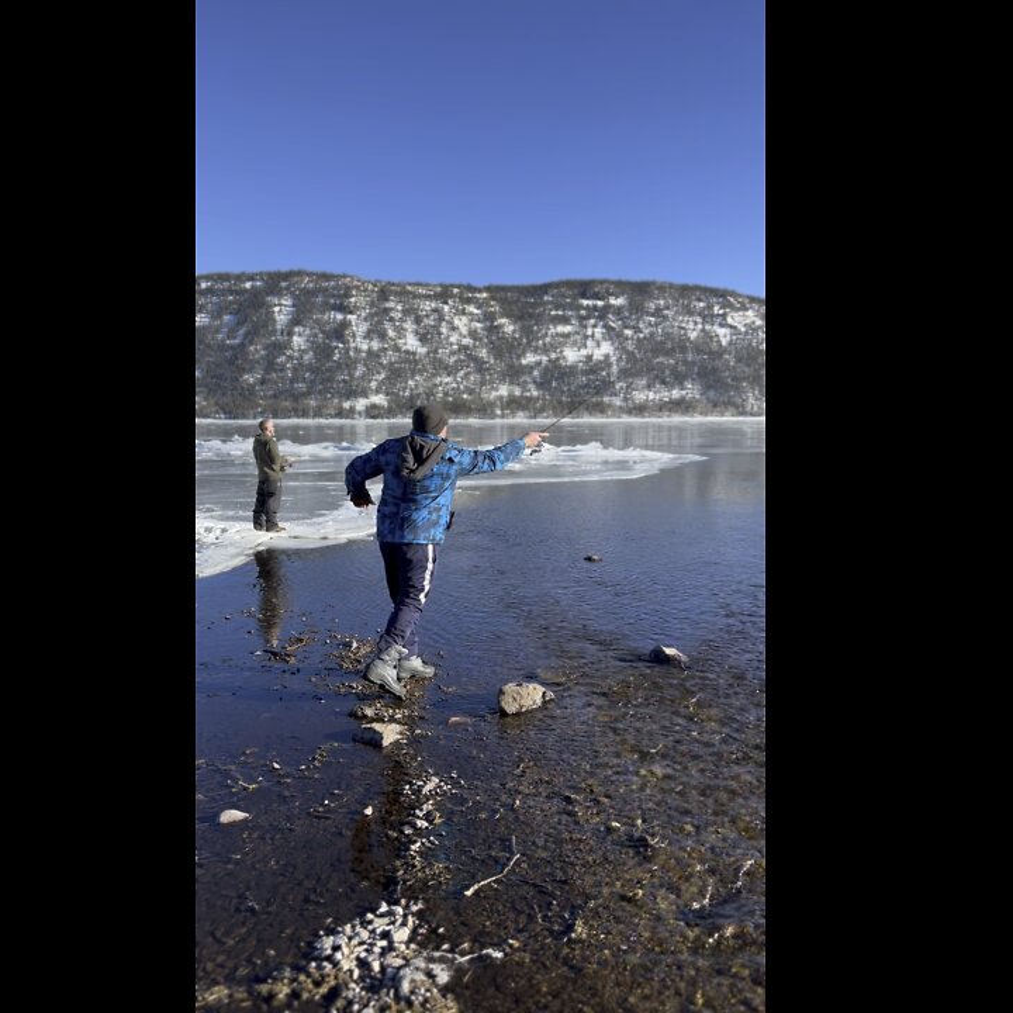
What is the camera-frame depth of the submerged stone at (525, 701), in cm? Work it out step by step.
Edge pixels: (496, 704), (553, 693)
Actual span across the line of sight ≈ 32.1 cm
Span in the image = sqrt((553 - 496)^2 + (704 - 693)^2) = 58 px
Focal length ≈ 750 px
Distance = focal length * actual span / span in the image = 750 * 32.1 / 58 = 415.1 cm
